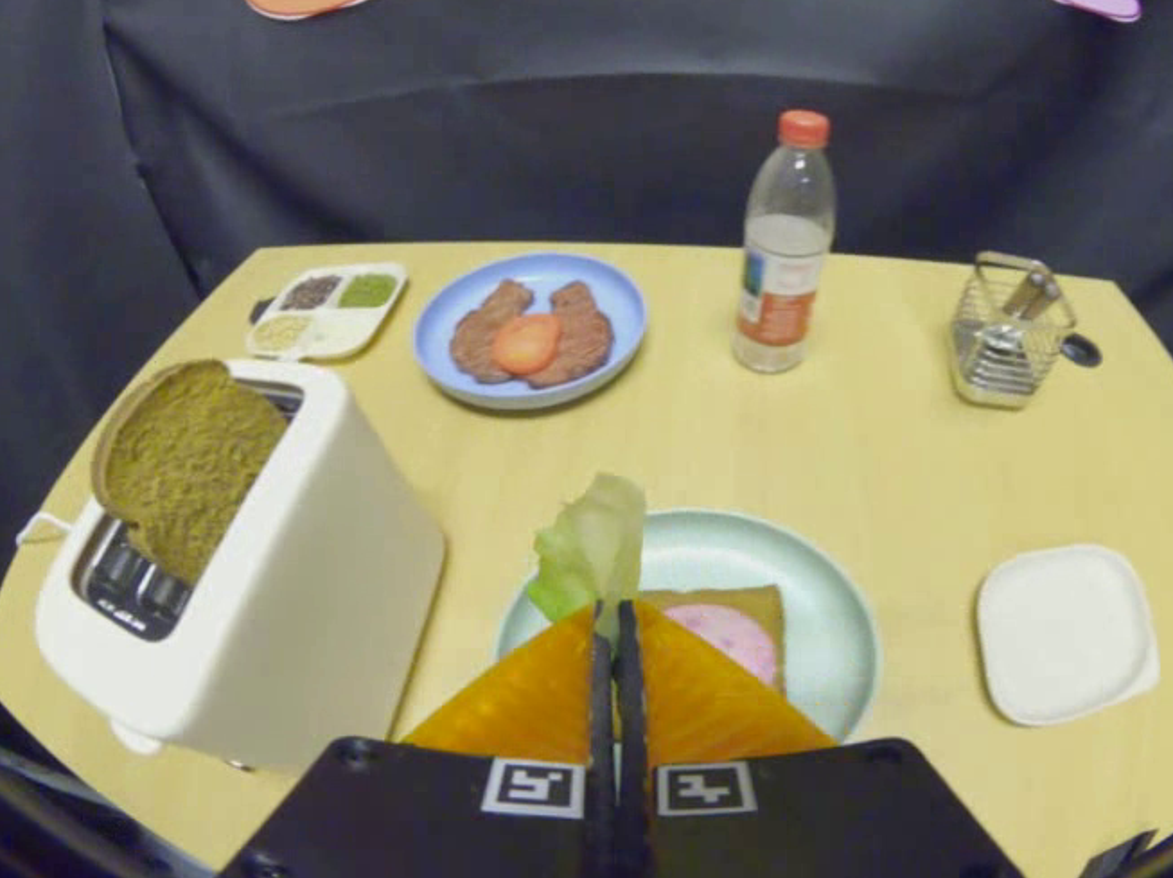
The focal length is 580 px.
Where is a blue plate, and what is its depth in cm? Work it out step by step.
Location: (546, 268)
Opposite edges: (419, 360), (643, 304)
Apparent span = √((643 - 419)² + (360 - 304)²) = 231 px
Physical span ≈ 20.9 cm
Depth = focal length · physical span / apparent span = 580 · 20.9 / 231 = 52.5 cm
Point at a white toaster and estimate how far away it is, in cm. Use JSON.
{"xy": [243, 667], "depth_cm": 13.9}
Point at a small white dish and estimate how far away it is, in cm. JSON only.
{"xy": [1066, 604], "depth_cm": 27.5}
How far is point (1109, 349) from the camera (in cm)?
46.9
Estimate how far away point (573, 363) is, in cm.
46.8
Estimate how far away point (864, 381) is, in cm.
46.4
